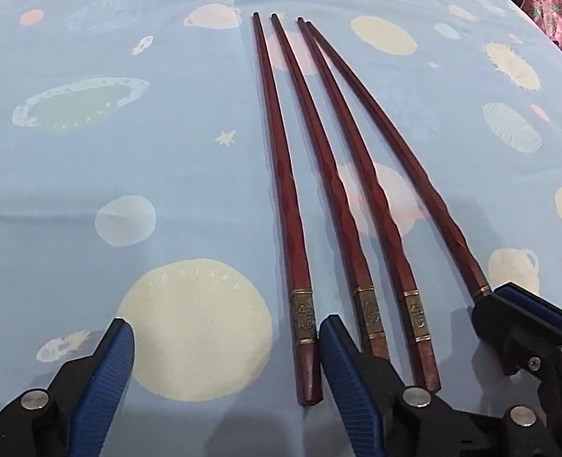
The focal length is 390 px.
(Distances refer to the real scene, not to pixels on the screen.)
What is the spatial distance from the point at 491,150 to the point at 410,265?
110 millimetres

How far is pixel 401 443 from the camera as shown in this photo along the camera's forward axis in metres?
0.07

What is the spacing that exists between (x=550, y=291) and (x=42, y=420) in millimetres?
213

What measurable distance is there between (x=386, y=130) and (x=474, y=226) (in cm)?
6.6

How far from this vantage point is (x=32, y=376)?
0.339 feet

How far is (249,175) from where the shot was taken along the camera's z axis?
16.3cm

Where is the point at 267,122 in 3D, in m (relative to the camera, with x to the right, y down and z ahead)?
(-0.006, -0.051, 0.182)

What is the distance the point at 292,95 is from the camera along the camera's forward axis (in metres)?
0.20

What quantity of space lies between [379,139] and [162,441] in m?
0.17

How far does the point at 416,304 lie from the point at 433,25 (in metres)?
0.26

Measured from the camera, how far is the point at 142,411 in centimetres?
10.7

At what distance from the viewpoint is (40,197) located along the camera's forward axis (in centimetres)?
14.0

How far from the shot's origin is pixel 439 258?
6.21 inches

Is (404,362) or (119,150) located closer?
(404,362)

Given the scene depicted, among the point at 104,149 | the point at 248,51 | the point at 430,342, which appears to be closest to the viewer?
the point at 430,342

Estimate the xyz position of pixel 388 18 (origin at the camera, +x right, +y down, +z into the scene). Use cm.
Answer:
(9.3, -16.9, 27.3)

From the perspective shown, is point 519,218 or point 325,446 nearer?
point 325,446

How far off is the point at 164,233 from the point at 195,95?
82mm

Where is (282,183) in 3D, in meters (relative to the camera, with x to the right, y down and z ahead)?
(0.001, -0.019, 0.162)

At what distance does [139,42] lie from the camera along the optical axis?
20.5 cm

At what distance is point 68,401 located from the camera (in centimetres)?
7.0

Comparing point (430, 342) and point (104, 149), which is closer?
point (430, 342)

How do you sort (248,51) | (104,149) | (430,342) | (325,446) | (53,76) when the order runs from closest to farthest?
(325,446), (430,342), (104,149), (53,76), (248,51)
